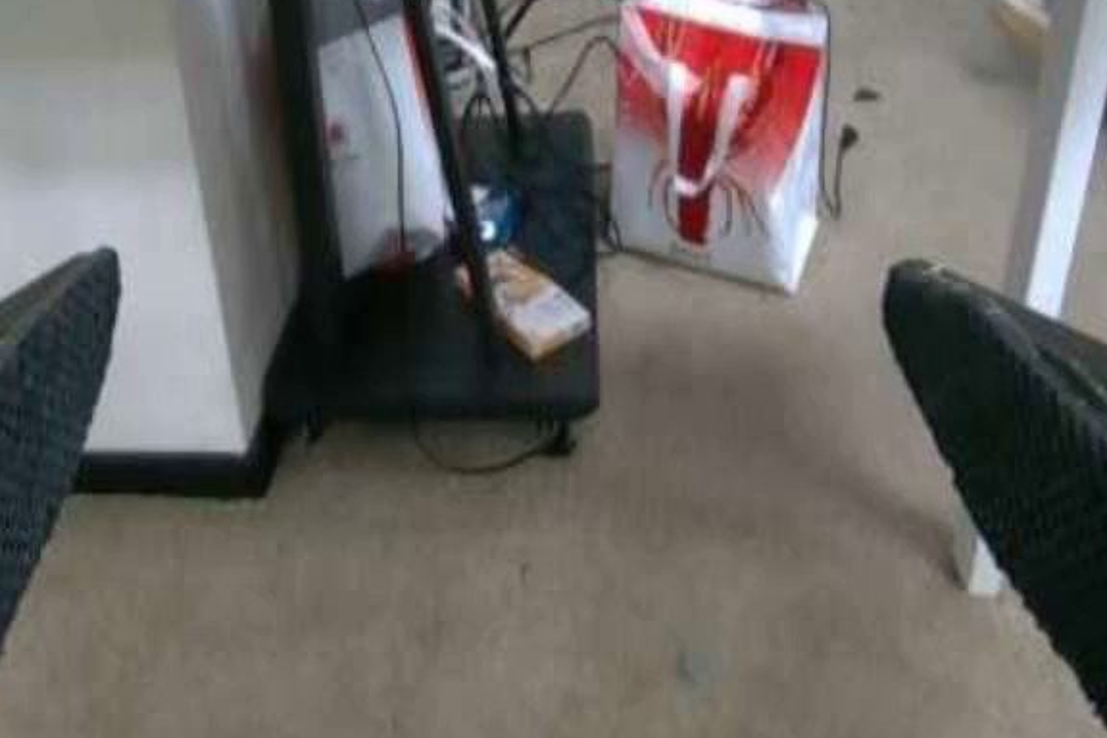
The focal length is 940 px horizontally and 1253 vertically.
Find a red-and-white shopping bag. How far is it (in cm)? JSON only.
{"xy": [719, 114], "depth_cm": 126.7}
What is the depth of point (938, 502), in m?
1.008
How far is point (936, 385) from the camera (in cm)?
10.8
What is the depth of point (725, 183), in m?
1.290
